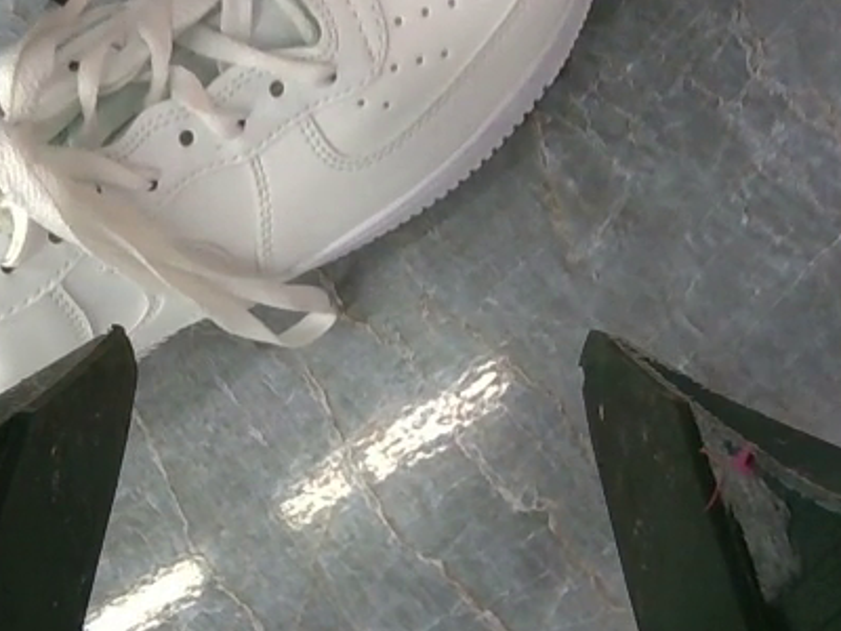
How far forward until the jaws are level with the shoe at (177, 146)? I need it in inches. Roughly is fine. About 3 inches along the axis.
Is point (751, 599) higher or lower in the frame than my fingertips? In the frame, point (751, 599) appears lower than the fingertips.
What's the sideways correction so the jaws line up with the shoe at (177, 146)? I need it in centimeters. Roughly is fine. Close to 5 centimeters to the left.
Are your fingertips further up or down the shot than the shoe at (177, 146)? The fingertips are further down in the shot.
